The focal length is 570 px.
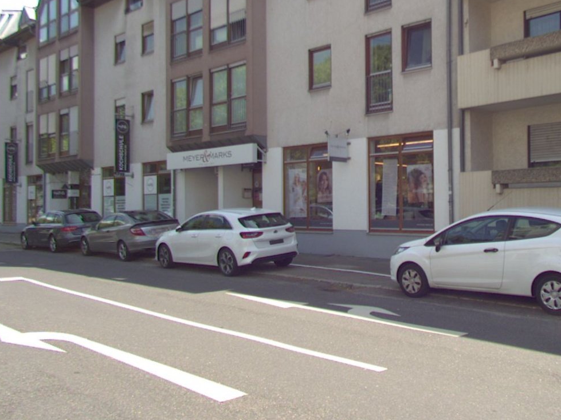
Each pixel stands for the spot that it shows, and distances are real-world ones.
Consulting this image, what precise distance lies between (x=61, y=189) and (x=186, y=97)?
12.7 metres

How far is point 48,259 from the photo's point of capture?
21071mm

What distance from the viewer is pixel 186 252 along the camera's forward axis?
563 inches

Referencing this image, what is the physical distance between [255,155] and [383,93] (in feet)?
14.7

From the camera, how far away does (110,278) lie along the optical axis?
14370 millimetres

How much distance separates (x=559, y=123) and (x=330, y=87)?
22.2ft

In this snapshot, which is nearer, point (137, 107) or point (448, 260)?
point (448, 260)

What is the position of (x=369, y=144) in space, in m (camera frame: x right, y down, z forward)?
(2.48, -1.77, 15.69)

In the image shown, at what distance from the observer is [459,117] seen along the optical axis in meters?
13.5

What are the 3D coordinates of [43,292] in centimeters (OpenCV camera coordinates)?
(-450, 153, 1187)

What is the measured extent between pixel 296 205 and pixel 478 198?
264 inches

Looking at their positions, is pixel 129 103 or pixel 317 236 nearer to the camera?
pixel 317 236

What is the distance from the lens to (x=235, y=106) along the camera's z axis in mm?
19217

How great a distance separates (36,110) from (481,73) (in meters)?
24.9

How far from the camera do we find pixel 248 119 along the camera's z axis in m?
18.5

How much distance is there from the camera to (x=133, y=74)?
2511 cm

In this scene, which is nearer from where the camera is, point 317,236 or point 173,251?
point 173,251

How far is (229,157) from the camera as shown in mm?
19266

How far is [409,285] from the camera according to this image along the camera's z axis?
9.66 m

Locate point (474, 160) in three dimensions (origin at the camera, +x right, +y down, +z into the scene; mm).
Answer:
(4700, -1162, 13370)

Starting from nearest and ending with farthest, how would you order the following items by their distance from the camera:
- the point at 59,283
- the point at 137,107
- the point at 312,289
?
1. the point at 312,289
2. the point at 59,283
3. the point at 137,107

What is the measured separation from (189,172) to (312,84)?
599 centimetres

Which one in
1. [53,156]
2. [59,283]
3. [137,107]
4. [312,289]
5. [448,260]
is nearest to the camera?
[448,260]
